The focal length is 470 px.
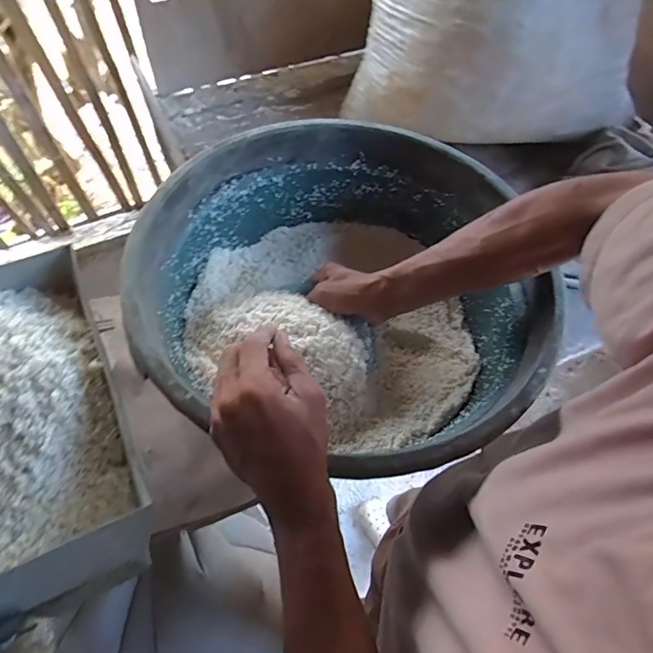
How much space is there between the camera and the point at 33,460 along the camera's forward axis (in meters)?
0.316

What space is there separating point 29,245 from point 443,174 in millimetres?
1046

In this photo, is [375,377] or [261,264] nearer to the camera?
[375,377]

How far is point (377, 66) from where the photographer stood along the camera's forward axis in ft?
2.489

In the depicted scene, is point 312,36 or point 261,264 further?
point 312,36

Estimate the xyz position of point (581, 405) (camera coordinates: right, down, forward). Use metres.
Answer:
(0.199, 0.062, 0.364)

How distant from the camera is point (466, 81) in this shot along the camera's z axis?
68.2cm

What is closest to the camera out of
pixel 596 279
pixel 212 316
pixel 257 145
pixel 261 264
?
pixel 596 279

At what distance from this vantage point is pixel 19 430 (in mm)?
316

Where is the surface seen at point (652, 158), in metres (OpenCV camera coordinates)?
(0.486, -0.250, 0.694)

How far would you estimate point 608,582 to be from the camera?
20.7 centimetres

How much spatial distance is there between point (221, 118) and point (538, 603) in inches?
34.87

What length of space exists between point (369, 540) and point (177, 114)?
3.676 feet

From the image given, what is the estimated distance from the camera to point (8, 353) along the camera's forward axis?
329 millimetres

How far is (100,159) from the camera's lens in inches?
40.86

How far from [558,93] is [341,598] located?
28.63 inches

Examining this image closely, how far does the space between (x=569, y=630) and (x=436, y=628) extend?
0.394ft

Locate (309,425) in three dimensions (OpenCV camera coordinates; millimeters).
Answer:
(-12, 69, 328)

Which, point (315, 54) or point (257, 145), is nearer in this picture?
point (257, 145)

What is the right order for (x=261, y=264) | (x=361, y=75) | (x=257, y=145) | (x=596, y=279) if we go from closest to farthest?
1. (x=596, y=279)
2. (x=257, y=145)
3. (x=261, y=264)
4. (x=361, y=75)

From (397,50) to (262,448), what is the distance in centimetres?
66.2

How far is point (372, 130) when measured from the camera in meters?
0.576

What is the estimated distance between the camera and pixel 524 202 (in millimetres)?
419
